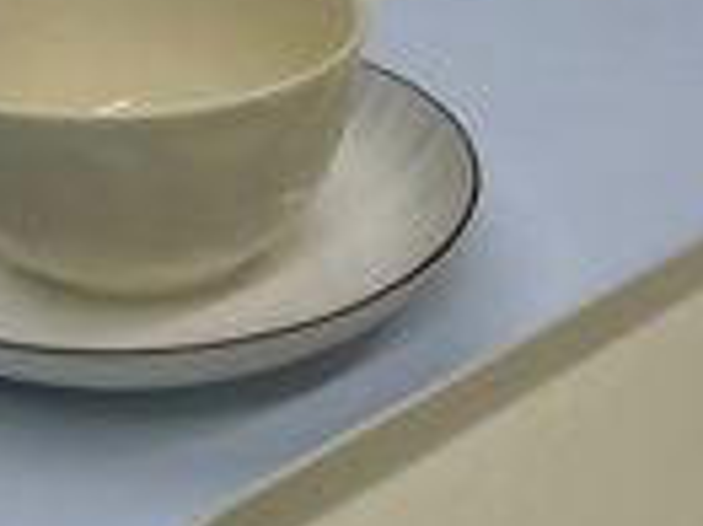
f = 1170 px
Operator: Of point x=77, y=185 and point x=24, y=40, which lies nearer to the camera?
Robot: The nearer one is point x=77, y=185.
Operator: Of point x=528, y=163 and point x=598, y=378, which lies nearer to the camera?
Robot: The nearer one is point x=598, y=378.
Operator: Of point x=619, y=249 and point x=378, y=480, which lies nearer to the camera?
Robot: The nearer one is point x=378, y=480.
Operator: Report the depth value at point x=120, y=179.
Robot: Roughly 26 cm from the viewpoint.
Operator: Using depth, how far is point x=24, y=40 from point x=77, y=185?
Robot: roughly 10 cm
